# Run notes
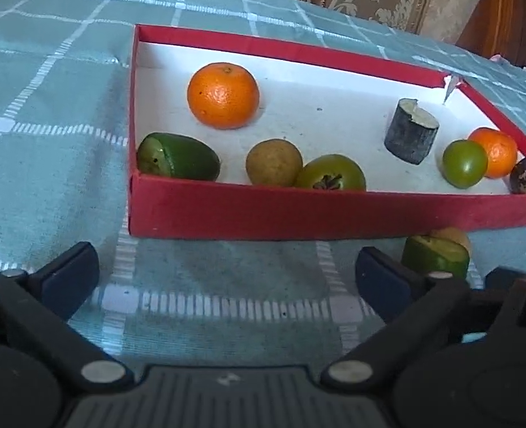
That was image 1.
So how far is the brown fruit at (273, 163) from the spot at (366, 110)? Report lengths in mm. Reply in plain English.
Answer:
The distance of the brown fruit at (273, 163) from the spot at (366, 110) is about 167 mm.
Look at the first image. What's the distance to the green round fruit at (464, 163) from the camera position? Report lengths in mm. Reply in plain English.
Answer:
The estimated depth of the green round fruit at (464, 163) from the camera is 264 mm.
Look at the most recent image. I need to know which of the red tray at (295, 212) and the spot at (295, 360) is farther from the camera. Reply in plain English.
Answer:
Of the two, the red tray at (295, 212) and the spot at (295, 360), the farther is the red tray at (295, 212).
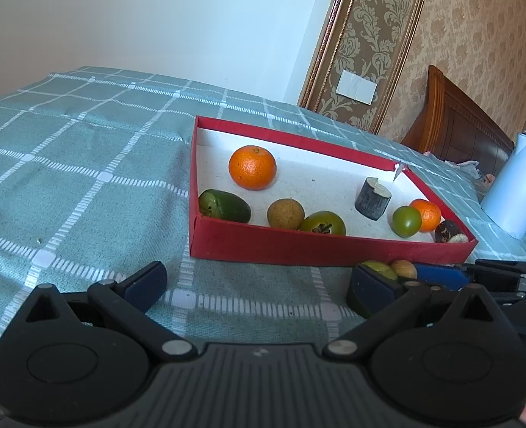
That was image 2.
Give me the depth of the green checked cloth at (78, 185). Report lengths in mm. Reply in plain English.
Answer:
The camera's distance to the green checked cloth at (78, 185) comes out to 192 mm.
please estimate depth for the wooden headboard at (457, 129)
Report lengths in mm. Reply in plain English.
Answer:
The picture puts the wooden headboard at (457, 129) at a depth of 1177 mm.
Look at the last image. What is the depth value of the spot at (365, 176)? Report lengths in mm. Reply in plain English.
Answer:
Relative to the camera, the spot at (365, 176) sits at a depth of 390 mm.
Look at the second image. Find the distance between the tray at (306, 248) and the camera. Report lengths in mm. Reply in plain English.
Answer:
The range from the camera to the tray at (306, 248) is 184 mm.
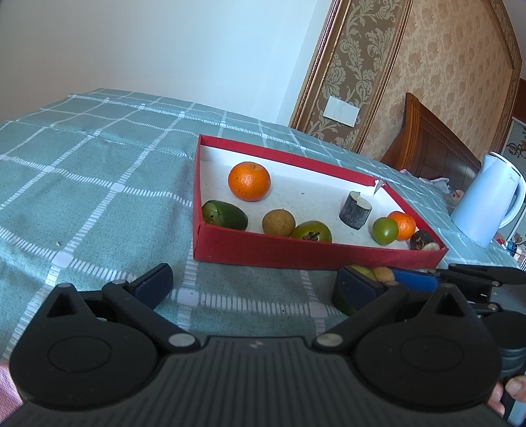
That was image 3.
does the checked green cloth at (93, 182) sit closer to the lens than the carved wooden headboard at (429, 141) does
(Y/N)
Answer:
Y
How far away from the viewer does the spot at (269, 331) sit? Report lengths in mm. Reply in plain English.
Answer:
The camera's distance to the spot at (269, 331) comes out to 144 mm.
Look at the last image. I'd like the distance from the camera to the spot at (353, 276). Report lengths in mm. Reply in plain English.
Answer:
Measured from the camera, the spot at (353, 276) is 119 mm away.
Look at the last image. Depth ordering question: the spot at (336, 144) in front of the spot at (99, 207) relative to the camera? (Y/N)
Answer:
N
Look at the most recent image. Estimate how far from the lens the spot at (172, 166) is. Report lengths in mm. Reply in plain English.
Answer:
The camera is separated from the spot at (172, 166) by 280 mm.
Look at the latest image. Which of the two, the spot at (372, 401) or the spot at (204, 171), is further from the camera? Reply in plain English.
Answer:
Given the spot at (372, 401) and the spot at (204, 171), the farther one from the lens is the spot at (204, 171).
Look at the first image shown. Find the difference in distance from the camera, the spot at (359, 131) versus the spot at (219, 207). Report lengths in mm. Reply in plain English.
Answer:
From the camera, the spot at (359, 131) is more distant than the spot at (219, 207) by 133 mm.
